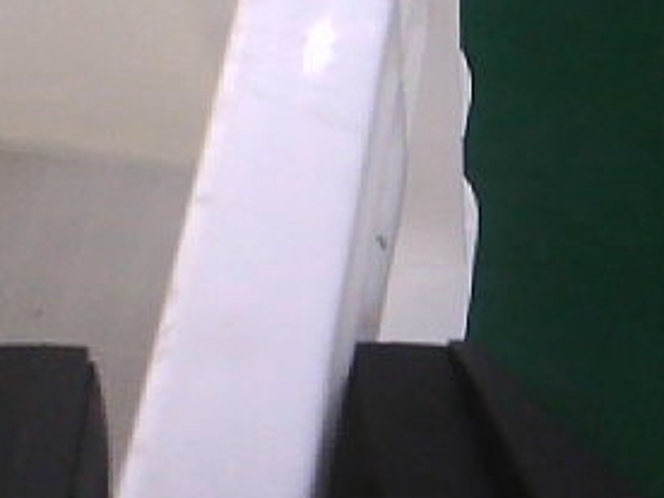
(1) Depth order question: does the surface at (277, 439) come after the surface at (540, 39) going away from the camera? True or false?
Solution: false
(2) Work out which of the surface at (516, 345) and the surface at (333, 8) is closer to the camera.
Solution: the surface at (333, 8)
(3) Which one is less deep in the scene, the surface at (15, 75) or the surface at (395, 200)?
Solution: the surface at (395, 200)
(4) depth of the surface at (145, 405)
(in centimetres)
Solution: roughly 9 centimetres
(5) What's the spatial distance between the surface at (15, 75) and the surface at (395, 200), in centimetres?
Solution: roughly 20 centimetres
